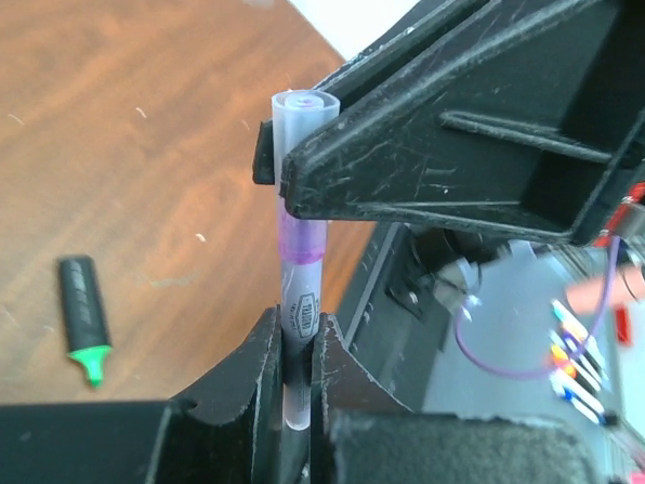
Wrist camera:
What distance separates the spot at 620,194 from the camera?
10.6 centimetres.
Range to the spot at 222,8?
55.4 centimetres.
Quick one: depth of the spot at 351,330?
47.1 centimetres.
As seen in the photo, which lies farther from the camera: the spot at 501,207 or the spot at 629,332?
The spot at 629,332.
